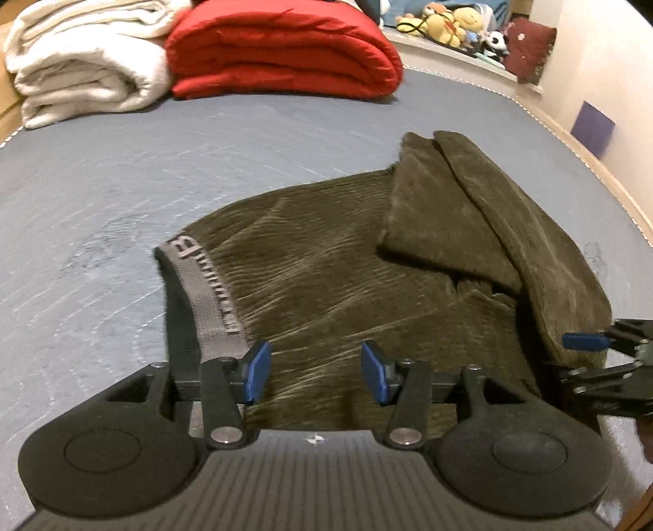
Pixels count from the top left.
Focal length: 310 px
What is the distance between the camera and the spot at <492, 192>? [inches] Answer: 15.3
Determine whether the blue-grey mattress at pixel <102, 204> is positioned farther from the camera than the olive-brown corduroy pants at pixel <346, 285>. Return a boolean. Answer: true
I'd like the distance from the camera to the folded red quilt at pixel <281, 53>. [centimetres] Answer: 55.0
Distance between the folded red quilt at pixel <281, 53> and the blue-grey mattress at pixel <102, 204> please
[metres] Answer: 0.499
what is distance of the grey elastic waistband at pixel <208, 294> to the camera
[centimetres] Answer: 24.9
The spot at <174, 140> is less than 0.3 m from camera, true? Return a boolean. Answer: false
